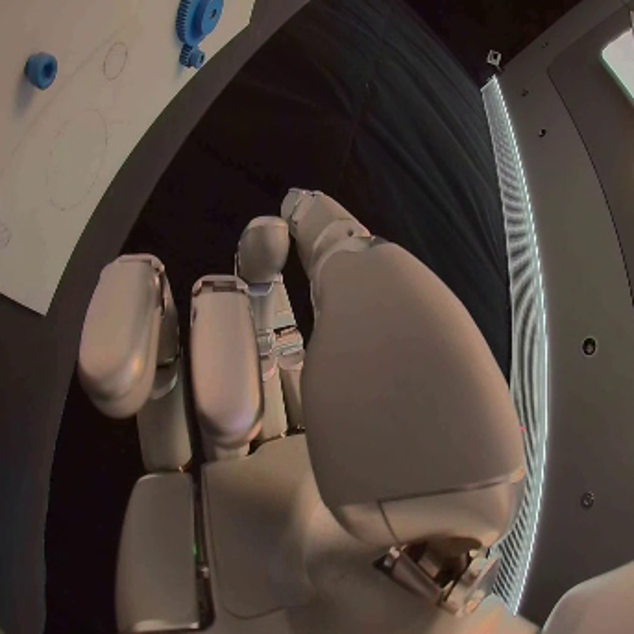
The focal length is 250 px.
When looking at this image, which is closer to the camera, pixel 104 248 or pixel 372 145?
pixel 104 248

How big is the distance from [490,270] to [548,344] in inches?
21.03

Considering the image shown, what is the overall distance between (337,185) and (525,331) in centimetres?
137.8

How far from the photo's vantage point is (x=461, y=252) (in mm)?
1103

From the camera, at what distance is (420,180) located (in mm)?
1009

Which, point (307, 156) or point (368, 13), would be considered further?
point (368, 13)

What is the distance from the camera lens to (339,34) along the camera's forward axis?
896mm

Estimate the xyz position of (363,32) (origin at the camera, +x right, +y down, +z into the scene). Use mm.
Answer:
(248, -1266, 1000)

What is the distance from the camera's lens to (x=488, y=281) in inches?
48.02

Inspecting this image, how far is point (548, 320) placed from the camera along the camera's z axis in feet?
3.772

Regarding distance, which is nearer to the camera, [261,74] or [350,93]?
[261,74]

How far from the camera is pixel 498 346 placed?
3.932ft

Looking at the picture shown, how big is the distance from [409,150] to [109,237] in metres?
1.166

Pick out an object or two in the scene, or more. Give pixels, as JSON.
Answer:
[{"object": "gear", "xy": [198, 8]}]

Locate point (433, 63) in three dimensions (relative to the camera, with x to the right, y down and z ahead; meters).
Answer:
(0.908, -1.570, 1.392)

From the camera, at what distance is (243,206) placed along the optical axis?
626 mm

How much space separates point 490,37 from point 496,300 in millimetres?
2635

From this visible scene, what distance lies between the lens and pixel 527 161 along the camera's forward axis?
1.462 meters
